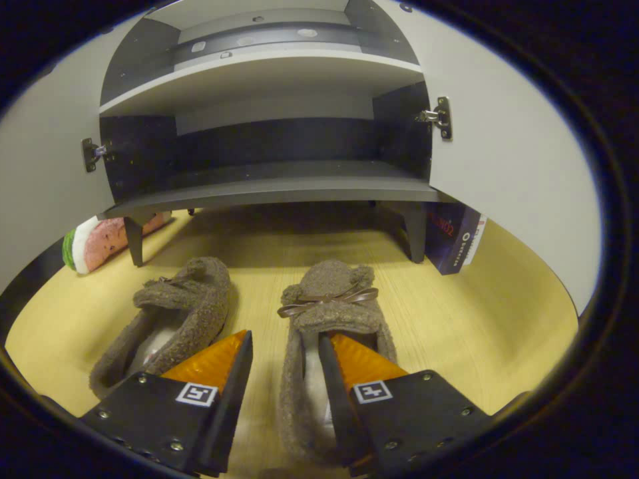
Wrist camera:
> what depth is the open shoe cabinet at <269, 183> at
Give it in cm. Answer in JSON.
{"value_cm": 24.7}
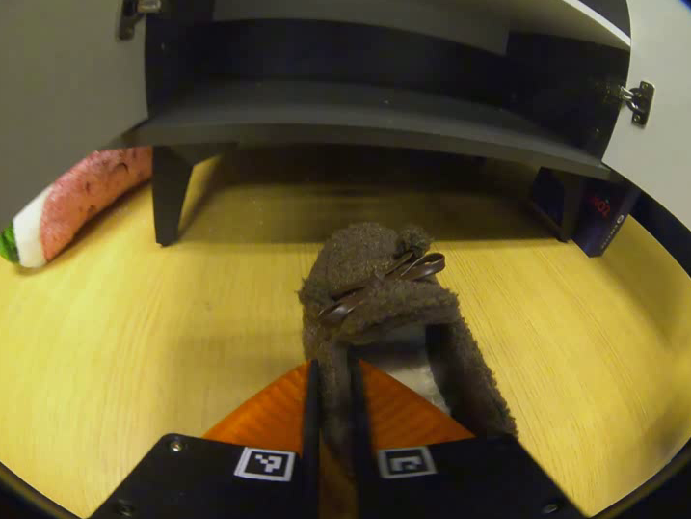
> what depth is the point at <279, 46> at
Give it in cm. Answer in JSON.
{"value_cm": 30.5}
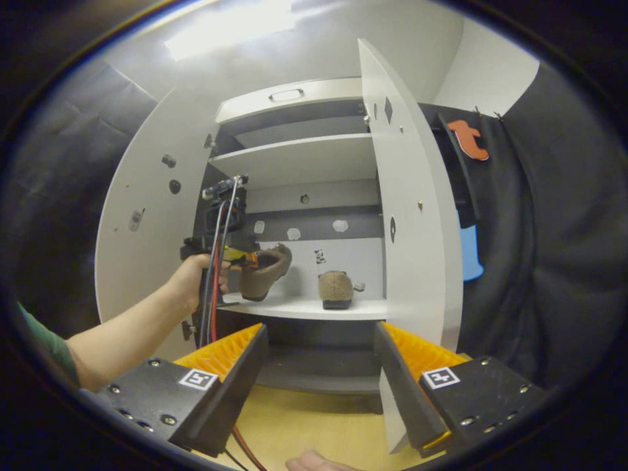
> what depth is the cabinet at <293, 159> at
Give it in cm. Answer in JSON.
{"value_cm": 57.7}
